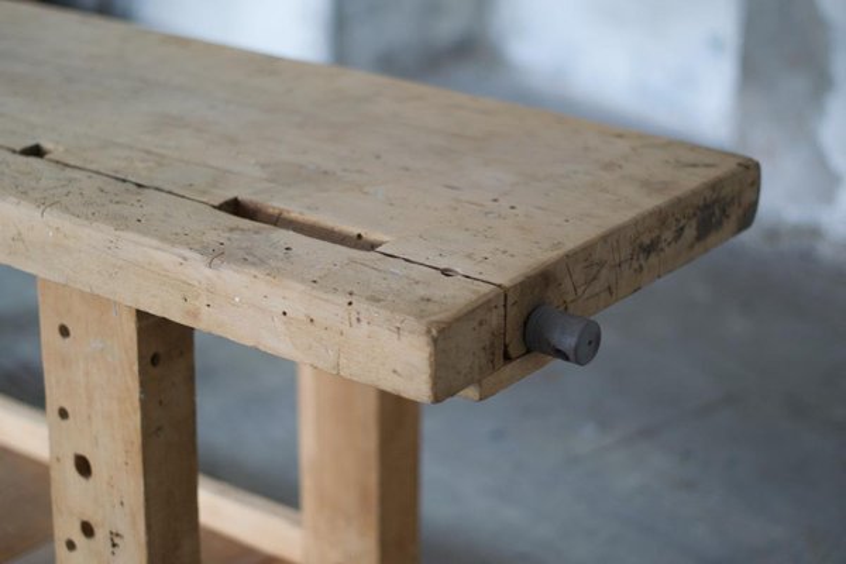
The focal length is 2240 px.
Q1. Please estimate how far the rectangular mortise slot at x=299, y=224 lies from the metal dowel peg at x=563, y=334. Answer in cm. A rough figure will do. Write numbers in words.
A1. thirty centimetres

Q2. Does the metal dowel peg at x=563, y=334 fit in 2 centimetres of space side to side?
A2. no

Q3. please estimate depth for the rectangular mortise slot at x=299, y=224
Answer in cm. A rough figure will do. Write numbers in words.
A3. two hundred eight centimetres

